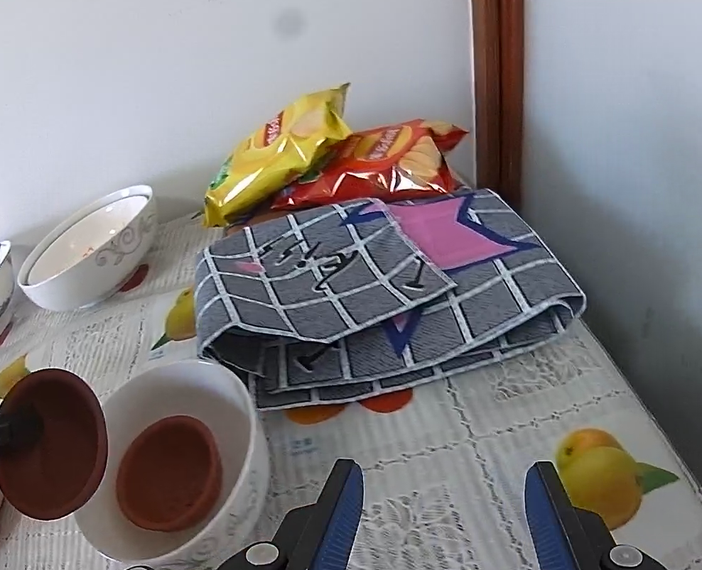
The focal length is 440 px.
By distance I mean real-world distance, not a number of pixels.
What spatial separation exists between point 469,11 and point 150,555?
64.2 cm

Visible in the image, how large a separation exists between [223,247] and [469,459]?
0.260 meters

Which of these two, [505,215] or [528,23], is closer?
[505,215]

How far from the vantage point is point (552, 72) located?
0.431 meters

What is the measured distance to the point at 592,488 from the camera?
0.614 ft

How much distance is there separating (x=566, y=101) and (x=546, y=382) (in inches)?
13.44

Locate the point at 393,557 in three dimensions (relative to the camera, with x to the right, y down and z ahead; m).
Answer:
(0.016, 0.133, 0.185)

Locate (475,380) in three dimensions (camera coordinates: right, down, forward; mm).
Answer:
(78, 60, 262)

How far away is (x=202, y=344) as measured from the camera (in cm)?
23.4

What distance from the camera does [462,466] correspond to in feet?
0.715

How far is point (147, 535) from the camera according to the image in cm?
18.5

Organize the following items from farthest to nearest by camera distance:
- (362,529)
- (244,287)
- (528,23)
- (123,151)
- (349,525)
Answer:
(123,151), (528,23), (244,287), (362,529), (349,525)

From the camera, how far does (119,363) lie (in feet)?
1.145

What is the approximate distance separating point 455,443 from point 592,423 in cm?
8.4

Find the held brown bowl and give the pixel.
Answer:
[56, 445]

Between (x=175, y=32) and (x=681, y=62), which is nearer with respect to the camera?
(x=681, y=62)

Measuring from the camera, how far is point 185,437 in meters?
0.228

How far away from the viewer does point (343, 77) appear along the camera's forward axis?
0.529 meters

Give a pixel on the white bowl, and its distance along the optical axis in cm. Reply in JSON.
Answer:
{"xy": [222, 402], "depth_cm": 22.9}
